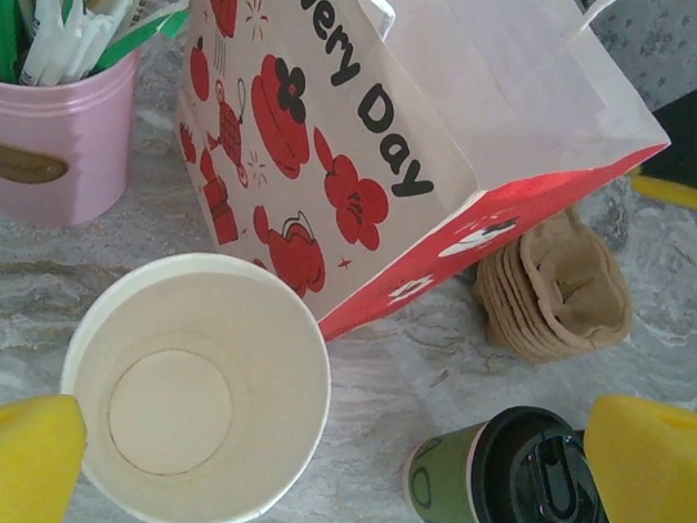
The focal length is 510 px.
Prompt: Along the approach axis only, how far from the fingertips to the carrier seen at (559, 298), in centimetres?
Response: The forward distance from the fingertips along the gripper's axis to the carrier seen at (559, 298) is 30.8 cm.

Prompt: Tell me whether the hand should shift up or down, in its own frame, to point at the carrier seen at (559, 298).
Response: To aim directly at the carrier seen at (559, 298), the end effector must shift, in its own frame, down.

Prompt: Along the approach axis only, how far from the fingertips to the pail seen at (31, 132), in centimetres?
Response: The forward distance from the fingertips along the gripper's axis to the pail seen at (31, 132) is 18.2 cm.

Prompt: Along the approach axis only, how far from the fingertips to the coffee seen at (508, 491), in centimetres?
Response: The forward distance from the fingertips along the gripper's axis to the coffee seen at (508, 491) is 11.8 cm.

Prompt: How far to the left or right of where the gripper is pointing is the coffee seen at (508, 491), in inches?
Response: The side offset from the fingertips to the coffee seen at (508, 491) works out to 3.8 in to the right.

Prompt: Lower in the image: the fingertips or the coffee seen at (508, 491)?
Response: In the image, the coffee seen at (508, 491) appears lower than the fingertips.

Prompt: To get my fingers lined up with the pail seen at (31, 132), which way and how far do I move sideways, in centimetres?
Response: Compared with the fingertips, the pail seen at (31, 132) sits off to the side by 15.4 cm to the left.

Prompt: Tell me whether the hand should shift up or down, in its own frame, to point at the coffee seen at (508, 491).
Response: In the gripper frame, the vertical direction toward the coffee seen at (508, 491) is down.

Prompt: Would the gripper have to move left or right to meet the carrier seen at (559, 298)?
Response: For alignment with the carrier seen at (559, 298), the direction of travel is right.

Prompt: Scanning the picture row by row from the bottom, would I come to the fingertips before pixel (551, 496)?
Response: No.

